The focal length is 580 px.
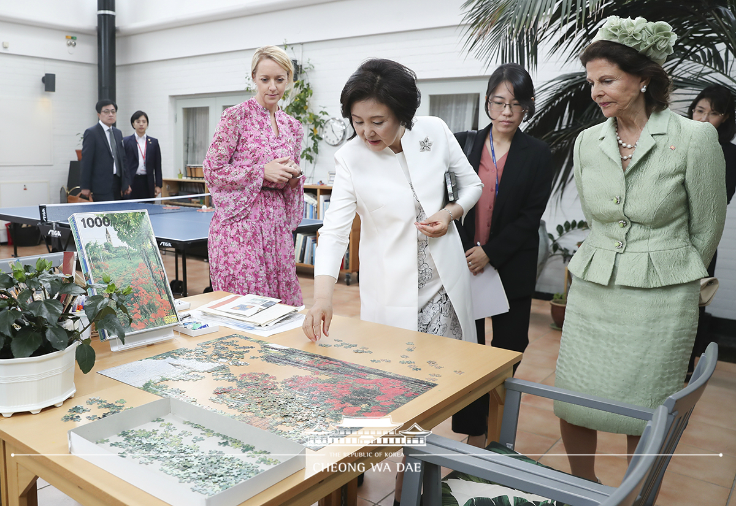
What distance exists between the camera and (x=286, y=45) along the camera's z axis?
737 centimetres

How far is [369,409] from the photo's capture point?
4.30 ft

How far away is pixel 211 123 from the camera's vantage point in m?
8.57

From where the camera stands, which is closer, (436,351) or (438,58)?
(436,351)

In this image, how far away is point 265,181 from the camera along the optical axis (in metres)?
2.91

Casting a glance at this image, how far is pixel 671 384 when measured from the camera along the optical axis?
1868mm

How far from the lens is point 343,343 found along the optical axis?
178 cm

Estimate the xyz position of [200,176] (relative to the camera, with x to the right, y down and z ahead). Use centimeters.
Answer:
(-241, -111, 836)

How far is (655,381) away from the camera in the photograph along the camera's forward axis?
1863 millimetres

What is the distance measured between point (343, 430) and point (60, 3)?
9.87 meters

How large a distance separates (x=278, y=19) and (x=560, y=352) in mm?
6677

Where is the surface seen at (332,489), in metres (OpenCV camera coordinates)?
(-0.07, 0.45, 1.11)

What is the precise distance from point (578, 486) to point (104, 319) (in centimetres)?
110

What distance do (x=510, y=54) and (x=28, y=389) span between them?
328cm

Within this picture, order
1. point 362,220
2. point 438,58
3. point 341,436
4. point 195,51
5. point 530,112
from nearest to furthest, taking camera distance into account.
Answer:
point 341,436
point 362,220
point 530,112
point 438,58
point 195,51

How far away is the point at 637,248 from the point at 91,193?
21.1 ft

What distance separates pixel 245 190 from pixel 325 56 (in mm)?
4845

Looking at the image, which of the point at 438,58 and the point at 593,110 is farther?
the point at 438,58

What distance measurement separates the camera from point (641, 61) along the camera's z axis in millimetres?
1764

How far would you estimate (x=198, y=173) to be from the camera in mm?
8367

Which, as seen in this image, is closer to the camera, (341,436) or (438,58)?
(341,436)

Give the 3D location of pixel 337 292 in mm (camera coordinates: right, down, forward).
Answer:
(-324, 411, 6070)

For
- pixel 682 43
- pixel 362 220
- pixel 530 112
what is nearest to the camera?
pixel 362 220
